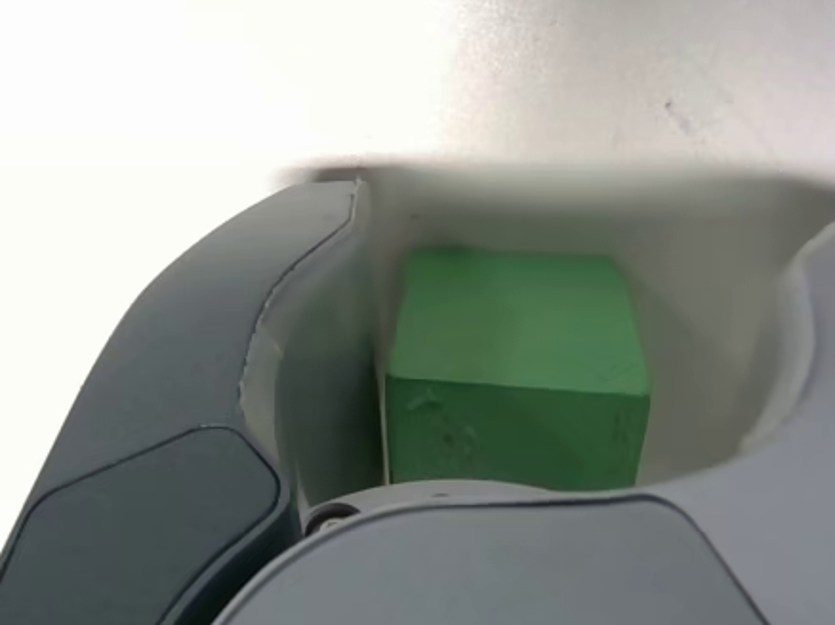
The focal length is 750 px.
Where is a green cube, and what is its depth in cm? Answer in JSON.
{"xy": [517, 366], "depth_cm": 11.4}
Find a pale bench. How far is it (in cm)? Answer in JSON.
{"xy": [42, 29], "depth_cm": 13.7}
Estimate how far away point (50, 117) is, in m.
0.15
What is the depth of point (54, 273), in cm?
16.7
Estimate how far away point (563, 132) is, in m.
0.13
